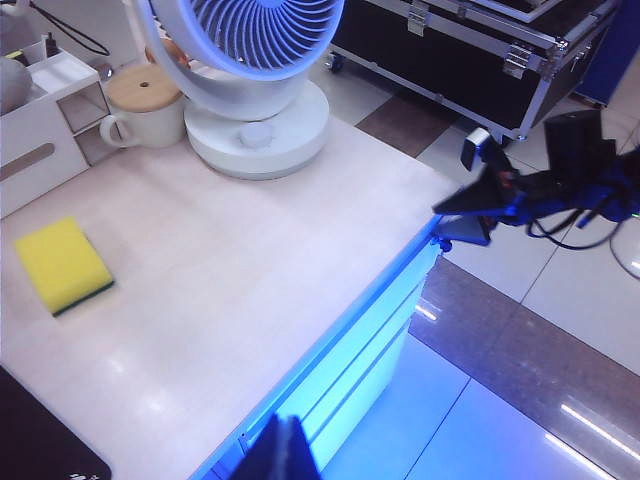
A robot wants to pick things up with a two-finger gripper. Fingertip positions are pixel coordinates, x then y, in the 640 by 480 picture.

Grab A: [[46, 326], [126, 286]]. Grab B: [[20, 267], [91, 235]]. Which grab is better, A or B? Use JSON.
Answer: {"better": "B", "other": "misses"}

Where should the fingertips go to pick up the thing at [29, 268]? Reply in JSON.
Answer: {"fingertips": [[26, 289], [105, 249]]}

